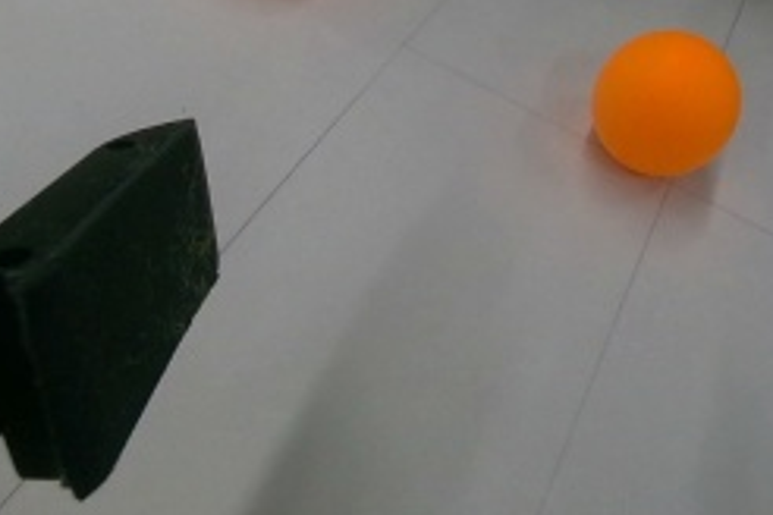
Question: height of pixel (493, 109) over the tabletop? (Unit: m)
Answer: Approx. 0.000 m.

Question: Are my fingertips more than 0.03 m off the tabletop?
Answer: Yes.

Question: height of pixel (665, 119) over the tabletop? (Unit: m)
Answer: Approx. 0.028 m.

